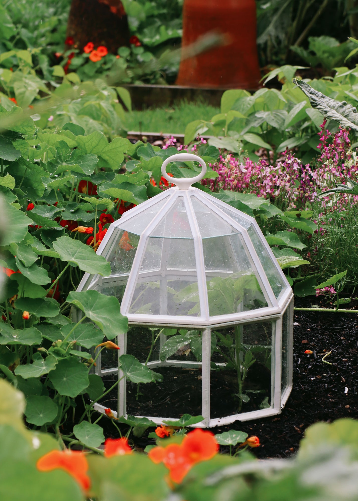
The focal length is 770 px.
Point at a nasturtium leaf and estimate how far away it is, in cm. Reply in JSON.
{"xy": [101, 311], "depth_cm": 154.9}
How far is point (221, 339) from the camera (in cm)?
171.4
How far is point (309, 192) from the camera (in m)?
2.45
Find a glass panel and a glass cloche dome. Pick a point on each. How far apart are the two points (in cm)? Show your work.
Glass panel: pixel (171, 383), depth ≈ 173.7 cm
Glass cloche dome: pixel (201, 303), depth ≈ 159.9 cm
Difference across the image ≈ 20.1 cm
Depth difference = 173.7 - 159.9 = 13.8 cm
Distance = √(difference across the image² + depth difference²) = √(20.1² + 13.8²) = 24.4 cm
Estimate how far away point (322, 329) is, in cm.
204.1
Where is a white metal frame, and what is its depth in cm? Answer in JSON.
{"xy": [203, 317], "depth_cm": 159.0}
